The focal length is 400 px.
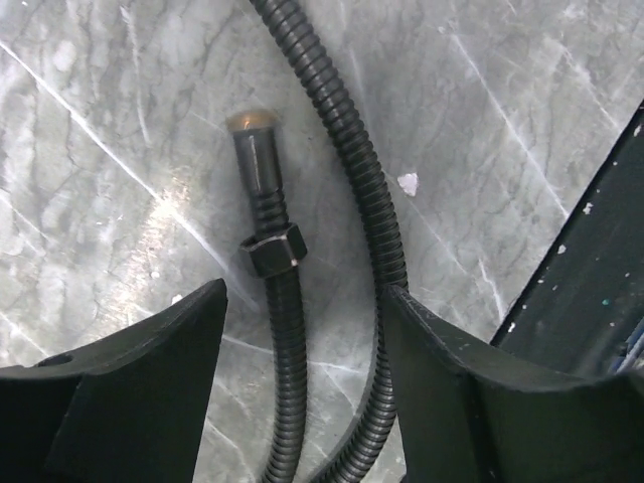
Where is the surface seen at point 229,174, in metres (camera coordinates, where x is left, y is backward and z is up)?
(0.035, -0.152, 0.027)

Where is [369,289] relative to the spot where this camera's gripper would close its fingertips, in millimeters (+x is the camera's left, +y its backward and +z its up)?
(-27, -20, -2)

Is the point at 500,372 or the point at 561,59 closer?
the point at 500,372

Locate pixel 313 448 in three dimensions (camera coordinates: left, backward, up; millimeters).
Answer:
(3, -185, -96)

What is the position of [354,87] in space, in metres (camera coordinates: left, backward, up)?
(-0.013, -0.150, 0.060)

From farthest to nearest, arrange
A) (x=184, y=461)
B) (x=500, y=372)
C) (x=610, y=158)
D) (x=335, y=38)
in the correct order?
(x=610, y=158) → (x=335, y=38) → (x=184, y=461) → (x=500, y=372)

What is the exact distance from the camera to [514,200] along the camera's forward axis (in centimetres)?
16.8

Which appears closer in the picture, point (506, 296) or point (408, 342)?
point (408, 342)

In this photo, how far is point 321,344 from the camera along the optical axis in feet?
0.567

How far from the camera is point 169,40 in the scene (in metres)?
0.139

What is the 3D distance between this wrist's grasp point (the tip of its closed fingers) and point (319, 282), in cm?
1.8

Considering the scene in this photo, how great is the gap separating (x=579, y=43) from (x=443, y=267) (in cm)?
10.4

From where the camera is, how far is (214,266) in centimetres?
15.9

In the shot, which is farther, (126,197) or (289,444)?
(289,444)

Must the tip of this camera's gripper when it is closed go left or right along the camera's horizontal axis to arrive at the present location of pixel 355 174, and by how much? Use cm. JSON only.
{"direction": "right", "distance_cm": 1.9}

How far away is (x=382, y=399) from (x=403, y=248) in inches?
2.65

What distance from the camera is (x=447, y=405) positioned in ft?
0.247

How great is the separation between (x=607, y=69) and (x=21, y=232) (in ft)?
0.791

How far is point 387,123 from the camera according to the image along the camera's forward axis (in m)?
0.155

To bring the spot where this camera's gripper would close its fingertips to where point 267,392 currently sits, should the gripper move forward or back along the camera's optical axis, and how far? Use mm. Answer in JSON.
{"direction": "forward", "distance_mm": 26}

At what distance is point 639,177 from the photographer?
171mm

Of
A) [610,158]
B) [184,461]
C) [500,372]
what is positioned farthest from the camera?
[610,158]

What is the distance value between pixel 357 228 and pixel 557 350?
0.380 ft

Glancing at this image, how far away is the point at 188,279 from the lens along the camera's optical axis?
159 millimetres

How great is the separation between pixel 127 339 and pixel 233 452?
0.390 feet

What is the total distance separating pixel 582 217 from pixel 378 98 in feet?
0.347

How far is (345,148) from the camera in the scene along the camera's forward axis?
145 millimetres
